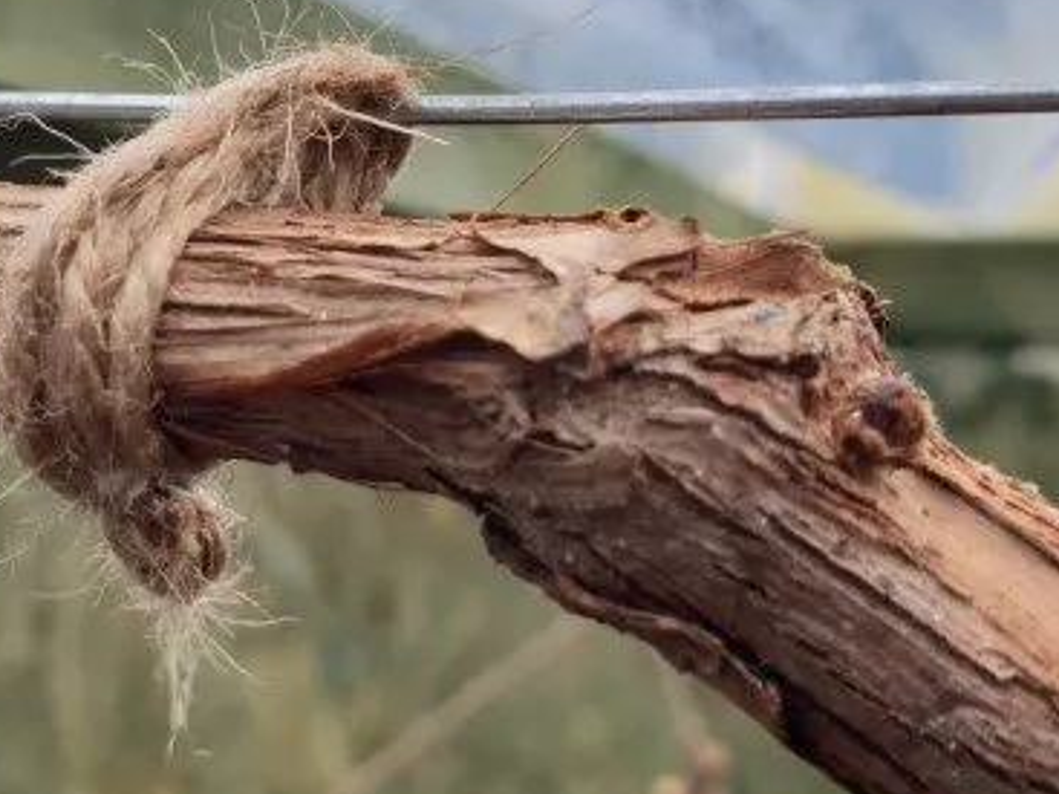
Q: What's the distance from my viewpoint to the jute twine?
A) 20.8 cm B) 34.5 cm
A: A
